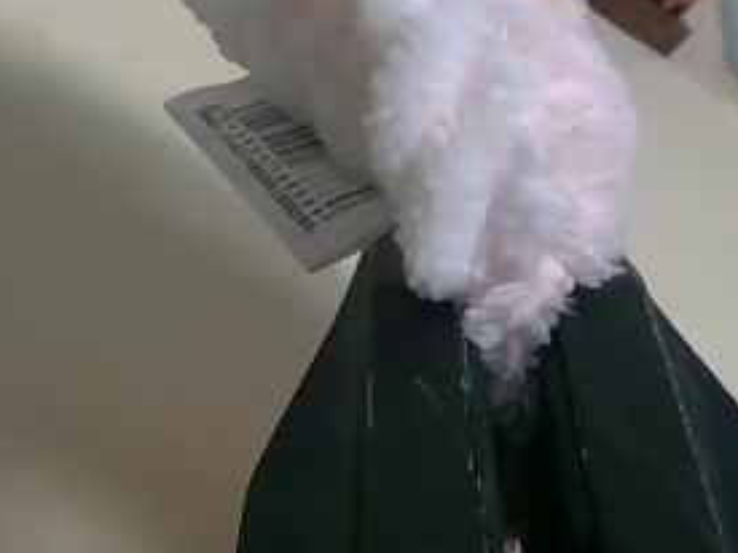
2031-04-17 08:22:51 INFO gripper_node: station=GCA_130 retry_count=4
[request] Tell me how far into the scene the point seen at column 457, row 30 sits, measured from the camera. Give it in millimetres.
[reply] The point seen at column 457, row 30 sits 79mm from the camera.
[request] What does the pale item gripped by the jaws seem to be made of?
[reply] It seems to be made of soft, fluffy plush fabric.
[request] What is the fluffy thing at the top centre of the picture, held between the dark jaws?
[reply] A pale pink fuzzy item
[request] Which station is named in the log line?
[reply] GCA_130
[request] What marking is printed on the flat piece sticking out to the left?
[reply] It has a barcode made of dark lines printed on it.
